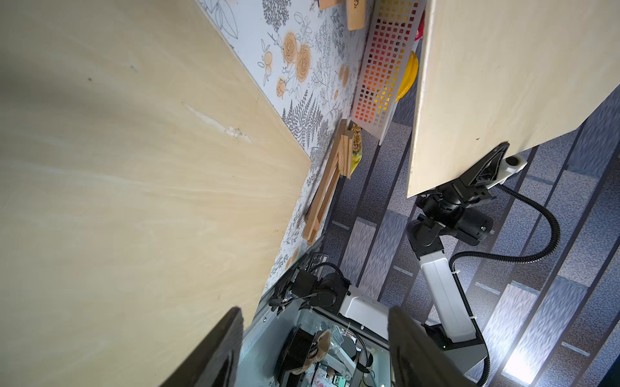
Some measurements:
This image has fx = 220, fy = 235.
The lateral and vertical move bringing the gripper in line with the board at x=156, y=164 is 10 centimeters left and 4 centimeters up.
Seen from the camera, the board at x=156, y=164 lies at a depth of 13 centimeters.
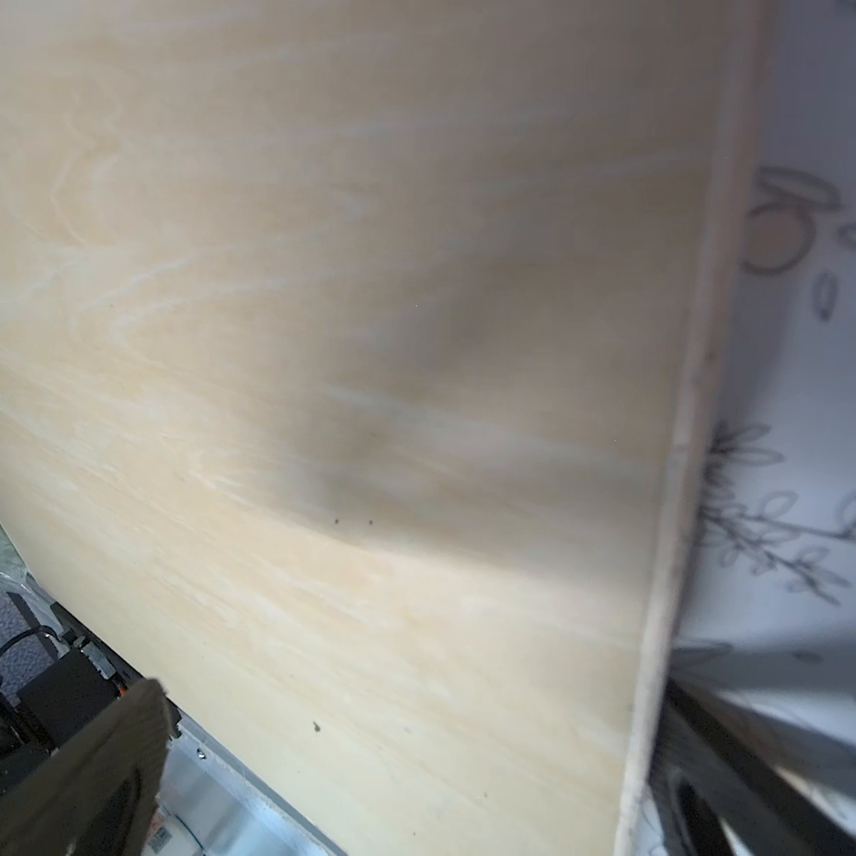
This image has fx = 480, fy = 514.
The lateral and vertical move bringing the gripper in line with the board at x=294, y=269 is 2 centimeters left and 8 centimeters up.
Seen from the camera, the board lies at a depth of 8 centimeters.
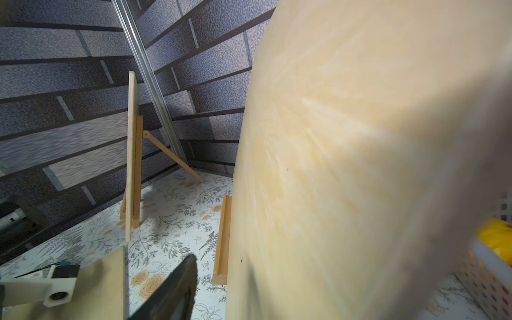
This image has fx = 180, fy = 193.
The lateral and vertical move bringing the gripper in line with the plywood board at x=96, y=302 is 28 centimeters left and 25 centimeters down.
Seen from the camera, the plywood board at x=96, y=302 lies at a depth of 31 centimeters.
